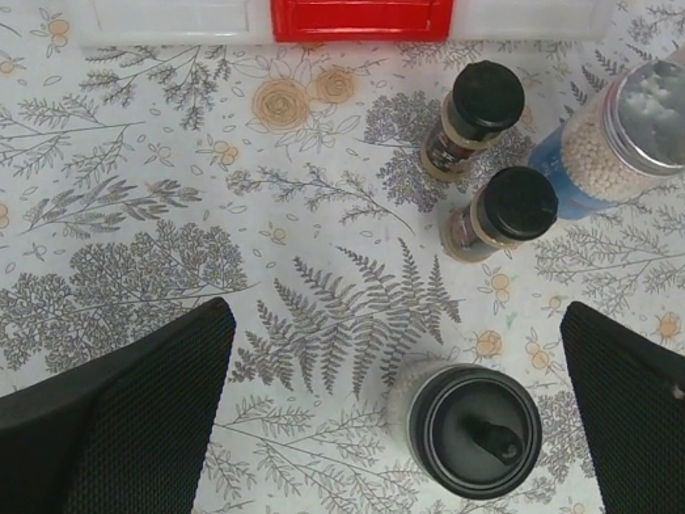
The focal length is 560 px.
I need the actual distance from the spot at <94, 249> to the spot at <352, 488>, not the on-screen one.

22.4 cm.

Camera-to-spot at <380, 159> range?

39.9 cm.

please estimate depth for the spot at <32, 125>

38.9 cm.

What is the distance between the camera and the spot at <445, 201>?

39.7 cm.

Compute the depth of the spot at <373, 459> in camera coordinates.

36.7 cm.

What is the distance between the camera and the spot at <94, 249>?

37.9 cm.

